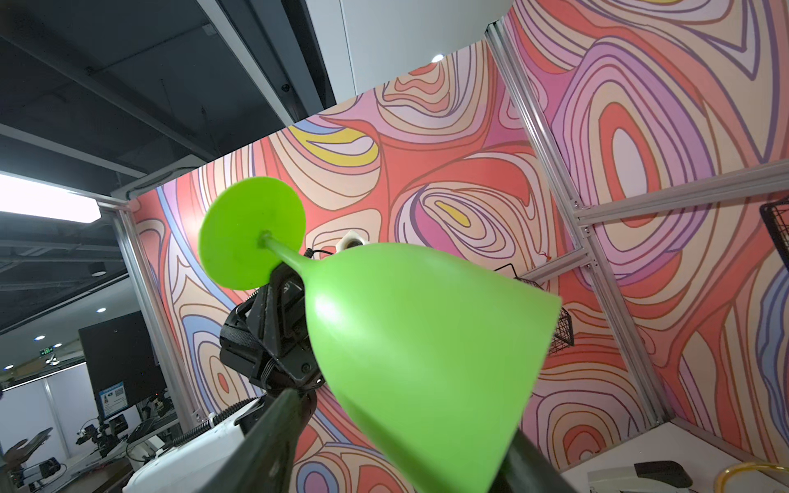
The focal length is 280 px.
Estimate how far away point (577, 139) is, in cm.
60.7
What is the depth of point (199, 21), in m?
2.18
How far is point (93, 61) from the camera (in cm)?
216.4
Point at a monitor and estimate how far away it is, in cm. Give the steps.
Location: (127, 378)
Edges: (108, 320), (134, 404)
Size in pixels = sqrt((134 - 108)^2 + (404 - 320)^2) = 88 px
Physical size: about 22.4 cm
Depth = focal length * physical size / size in pixels = 280 * 22.4 / 88 = 71.3 cm
